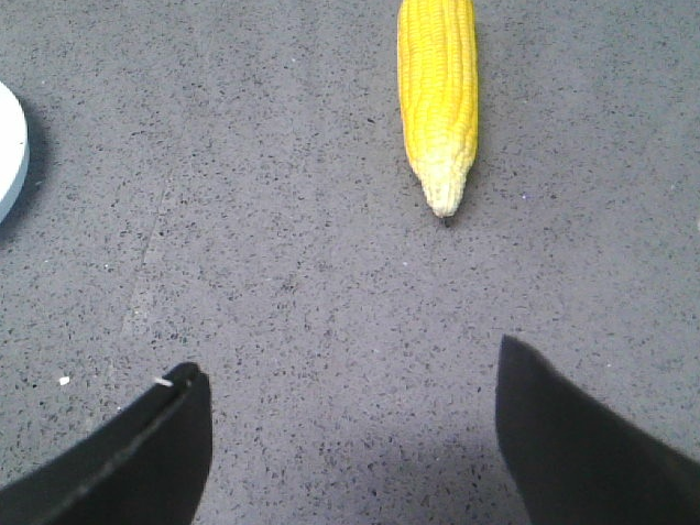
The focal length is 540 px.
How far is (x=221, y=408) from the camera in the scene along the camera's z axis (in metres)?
0.267

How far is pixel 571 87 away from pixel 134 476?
381 mm

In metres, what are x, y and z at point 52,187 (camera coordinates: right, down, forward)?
(-0.183, -0.046, 0.333)

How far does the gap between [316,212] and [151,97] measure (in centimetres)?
15.1

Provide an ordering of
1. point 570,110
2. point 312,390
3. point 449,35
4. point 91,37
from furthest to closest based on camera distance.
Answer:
1. point 91,37
2. point 570,110
3. point 449,35
4. point 312,390

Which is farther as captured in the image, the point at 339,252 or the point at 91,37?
the point at 91,37

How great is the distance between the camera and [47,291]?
298 millimetres

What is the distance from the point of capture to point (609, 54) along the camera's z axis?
15.52 inches

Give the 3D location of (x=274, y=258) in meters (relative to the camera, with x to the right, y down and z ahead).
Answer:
(-0.043, -0.003, 0.309)

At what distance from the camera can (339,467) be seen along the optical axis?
25.4 centimetres

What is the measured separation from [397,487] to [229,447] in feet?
0.263

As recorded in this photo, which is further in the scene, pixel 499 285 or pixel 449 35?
pixel 449 35

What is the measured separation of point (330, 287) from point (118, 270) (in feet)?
0.393

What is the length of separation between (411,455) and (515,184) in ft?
0.574

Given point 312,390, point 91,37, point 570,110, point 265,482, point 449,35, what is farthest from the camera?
point 91,37

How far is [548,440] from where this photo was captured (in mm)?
93

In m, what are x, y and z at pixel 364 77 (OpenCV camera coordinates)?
(0.011, -0.131, 0.383)

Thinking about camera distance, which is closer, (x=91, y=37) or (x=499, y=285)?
(x=499, y=285)

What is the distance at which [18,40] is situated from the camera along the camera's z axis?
401mm

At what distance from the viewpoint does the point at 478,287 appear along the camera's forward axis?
300 mm

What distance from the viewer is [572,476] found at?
0.085m

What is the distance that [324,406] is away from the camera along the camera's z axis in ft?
0.878

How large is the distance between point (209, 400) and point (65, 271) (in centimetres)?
22.9
